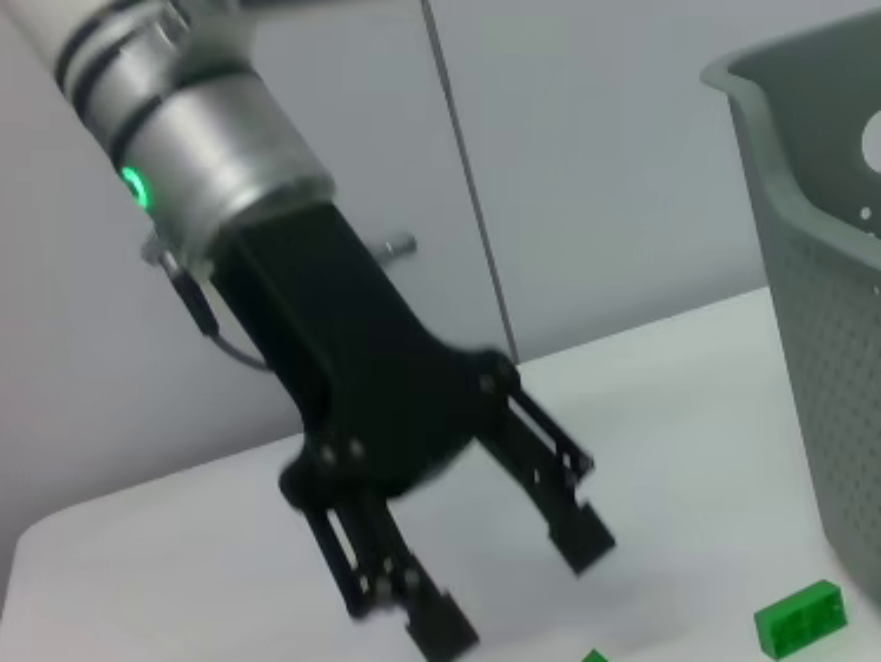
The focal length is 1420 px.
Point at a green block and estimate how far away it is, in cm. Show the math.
Location: (806, 616)
Endpoints: (760, 640), (842, 599)
Apparent span = √((842 − 760)² + (640 − 599)²) = 92 px
Physical span ≈ 3.4 cm
Depth = focal length × physical span / apparent span = 1420 × 3.4 / 92 = 52.5 cm
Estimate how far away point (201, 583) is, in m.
0.679
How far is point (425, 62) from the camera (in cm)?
80.9
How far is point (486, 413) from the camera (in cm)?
48.7
